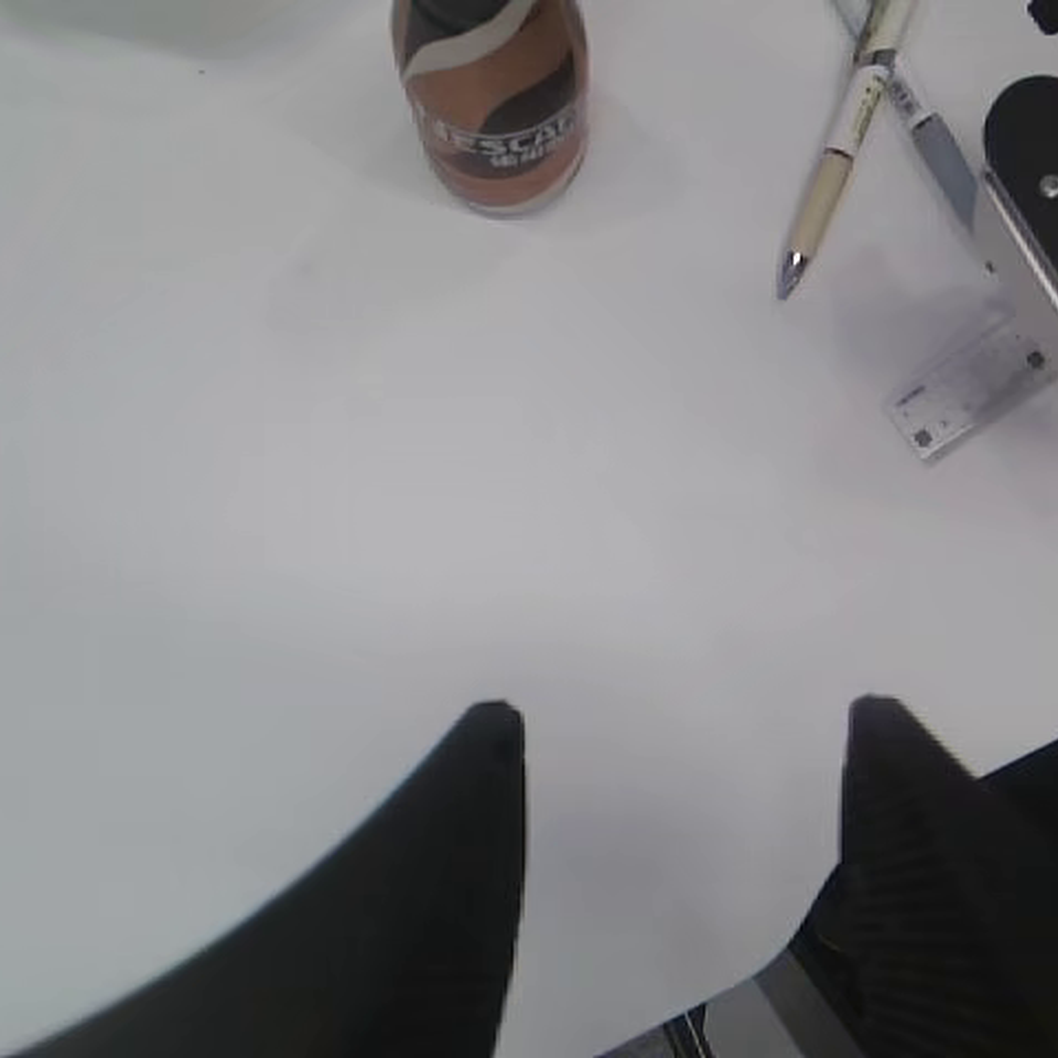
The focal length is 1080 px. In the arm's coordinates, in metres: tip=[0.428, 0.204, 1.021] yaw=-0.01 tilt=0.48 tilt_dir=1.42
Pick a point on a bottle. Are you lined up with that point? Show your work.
Bottle: pixel (490, 100)
Where the gripper would land: (615, 664)
Error right in the image ~ -0.041 m
Error up in the image ~ 0.164 m
Image right, in the arm's axes = (cos(yaw), sin(yaw)) = (cos(-0.01), sin(-0.01)) = (1.000, -0.010)
Image up, in the arm's axes = (-sin(yaw), cos(yaw)) = (0.010, 1.000)
Move = error right * image right + error up * image up = -0.041 * (1.000, -0.010) + 0.164 * (0.010, 1.000) = (-0.039, 0.164) m
New position = tip + move = (0.428, 0.204) + (-0.039, 0.164) = (0.389, 0.368) m
Length of the move = sqrt((-0.039)**2 + 0.164**2) = 0.169 m
Lined up (within 0.02 m)? 0.169 >= 0.02, so no
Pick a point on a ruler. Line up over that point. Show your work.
Ruler: pixel (973, 386)
Where the gripper would land: (615, 664)
Error right in the image ~ 0.130 m
Error up in the image ~ 0.102 m
Image right, in the arm's axes = (cos(yaw), sin(yaw)) = (cos(-0.01), sin(-0.01)) = (1.000, -0.010)
Image up, in the arm's axes = (-sin(yaw), cos(yaw)) = (0.010, 1.000)
Move = error right * image right + error up * image up = 0.130 * (1.000, -0.010) + 0.102 * (0.010, 1.000) = (0.131, 0.101) m
New position = tip + move = (0.428, 0.204) + (0.131, 0.101) = (0.559, 0.305) m
Length of the move = sqrt(0.131**2 + 0.101**2) = 0.165 m
Lined up already (within 0.02 m)? 0.165 >= 0.02, so no
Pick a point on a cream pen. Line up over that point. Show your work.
Cream pen: pixel (840, 155)
Where the gripper would land: (615, 664)
Error right in the image ~ 0.078 m
Error up in the image ~ 0.183 m
Image right, in the arm's axes = (cos(yaw), sin(yaw)) = (cos(-0.01), sin(-0.01)) = (1.000, -0.010)
Image up, in the arm's axes = (-sin(yaw), cos(yaw)) = (0.010, 1.000)
Move = error right * image right + error up * image up = 0.078 * (1.000, -0.010) + 0.183 * (0.010, 1.000) = (0.080, 0.182) m
New position = tip + move = (0.428, 0.204) + (0.080, 0.182) = (0.508, 0.386) m
Length of the move = sqrt(0.080**2 + 0.182**2) = 0.199 m
Lined up already (within 0.02 m)? 0.199 >= 0.02, so no
